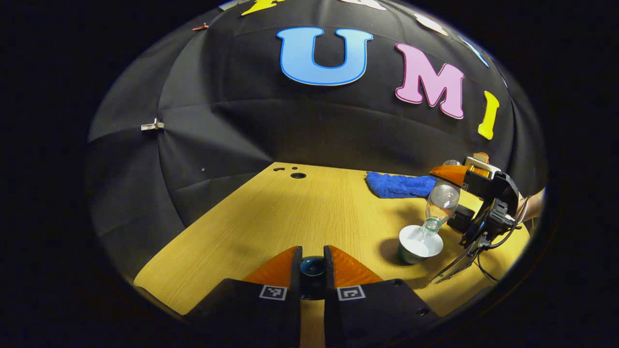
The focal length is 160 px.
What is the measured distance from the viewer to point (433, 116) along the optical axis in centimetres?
41.4

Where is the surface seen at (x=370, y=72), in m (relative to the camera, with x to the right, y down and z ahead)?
(0.190, -0.395, 0.377)

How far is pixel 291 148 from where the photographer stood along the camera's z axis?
61.1 centimetres

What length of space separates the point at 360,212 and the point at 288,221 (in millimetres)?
165

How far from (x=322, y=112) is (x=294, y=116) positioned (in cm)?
10.1

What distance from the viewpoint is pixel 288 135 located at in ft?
1.880

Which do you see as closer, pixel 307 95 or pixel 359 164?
pixel 307 95

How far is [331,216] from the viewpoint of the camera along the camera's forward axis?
1.068 ft

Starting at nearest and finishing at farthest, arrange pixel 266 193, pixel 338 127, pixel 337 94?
1. pixel 266 193
2. pixel 337 94
3. pixel 338 127

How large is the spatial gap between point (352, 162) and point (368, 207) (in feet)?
0.958

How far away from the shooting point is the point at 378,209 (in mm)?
357

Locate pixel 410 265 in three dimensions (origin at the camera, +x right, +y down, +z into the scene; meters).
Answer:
(0.155, 0.159, 0.174)

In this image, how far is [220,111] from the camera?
1.630ft

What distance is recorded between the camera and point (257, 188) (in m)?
0.438

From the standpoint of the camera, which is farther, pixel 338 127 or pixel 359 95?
pixel 338 127

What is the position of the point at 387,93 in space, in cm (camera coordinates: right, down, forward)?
(25.1, -32.5, 41.3)

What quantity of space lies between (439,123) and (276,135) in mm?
655

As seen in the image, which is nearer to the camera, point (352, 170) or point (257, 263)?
point (257, 263)

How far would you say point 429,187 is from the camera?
446mm

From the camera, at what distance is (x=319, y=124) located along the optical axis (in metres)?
0.531

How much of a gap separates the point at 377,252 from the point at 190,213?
695 millimetres

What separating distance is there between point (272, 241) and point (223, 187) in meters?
0.503

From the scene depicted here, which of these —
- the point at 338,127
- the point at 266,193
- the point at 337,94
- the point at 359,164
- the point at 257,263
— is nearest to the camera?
the point at 257,263
